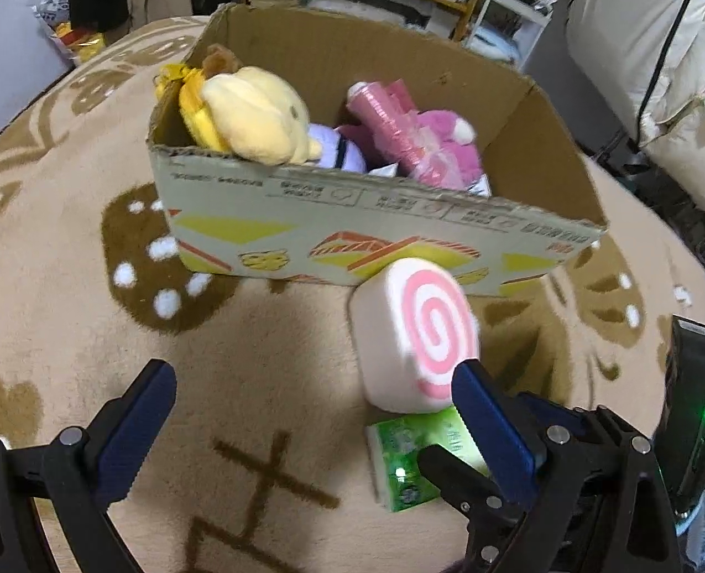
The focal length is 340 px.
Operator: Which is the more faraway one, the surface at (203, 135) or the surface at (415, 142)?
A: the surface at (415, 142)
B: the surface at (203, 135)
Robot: A: the surface at (415, 142)
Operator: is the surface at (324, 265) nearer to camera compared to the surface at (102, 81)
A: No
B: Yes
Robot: B: Yes
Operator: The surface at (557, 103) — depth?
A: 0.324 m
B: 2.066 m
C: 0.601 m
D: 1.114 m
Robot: D: 1.114 m
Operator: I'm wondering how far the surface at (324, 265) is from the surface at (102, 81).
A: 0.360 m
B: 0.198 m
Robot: A: 0.360 m
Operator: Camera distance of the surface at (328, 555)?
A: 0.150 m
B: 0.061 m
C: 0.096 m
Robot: A: 0.150 m
